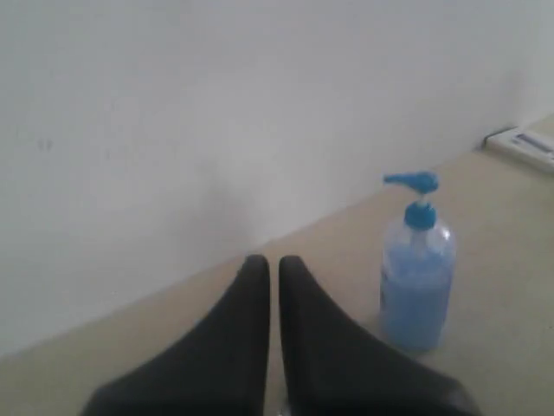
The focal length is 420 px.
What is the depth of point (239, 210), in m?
0.750
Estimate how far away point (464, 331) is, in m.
0.622
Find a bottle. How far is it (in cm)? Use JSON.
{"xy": [420, 244], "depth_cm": 45.4}
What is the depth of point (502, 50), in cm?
96.0
